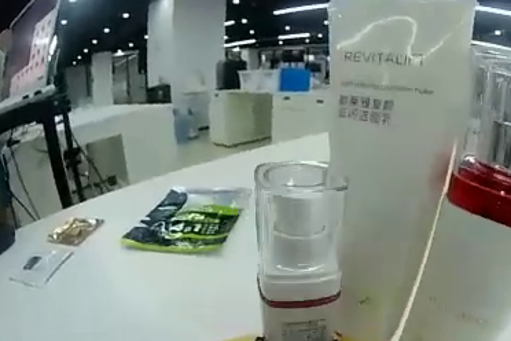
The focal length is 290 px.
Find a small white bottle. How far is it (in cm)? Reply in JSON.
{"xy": [300, 198], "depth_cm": 8.9}
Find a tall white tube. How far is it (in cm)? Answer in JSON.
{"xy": [400, 72], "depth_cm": 8.3}
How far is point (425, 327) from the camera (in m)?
0.097
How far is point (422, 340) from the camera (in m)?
0.098
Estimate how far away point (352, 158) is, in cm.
10.5
